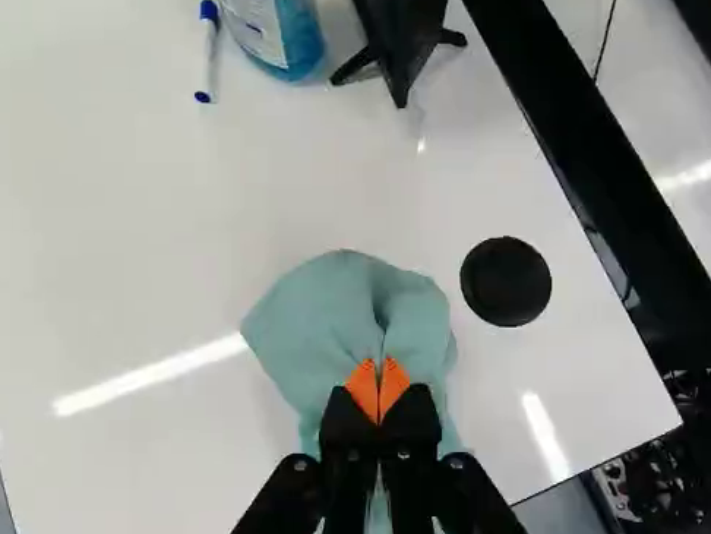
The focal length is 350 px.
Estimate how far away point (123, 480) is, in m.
0.308
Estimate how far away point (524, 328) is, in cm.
33.6
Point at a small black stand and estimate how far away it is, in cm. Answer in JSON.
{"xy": [400, 9], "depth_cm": 24.4}
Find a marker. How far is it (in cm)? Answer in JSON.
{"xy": [205, 51], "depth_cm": 36.4}
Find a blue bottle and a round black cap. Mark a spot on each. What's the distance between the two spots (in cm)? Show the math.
Blue bottle: at (268, 15), depth ≈ 29.9 cm
Round black cap: at (508, 280), depth ≈ 33.7 cm
Gap across the image ≈ 31.6 cm
Depth gap = 33.7 - 29.9 = 3.8 cm
Distance = √(gap across the image² + depth gap²) = √(31.6² + 3.8²) = 31.8 cm
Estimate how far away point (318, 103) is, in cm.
37.1
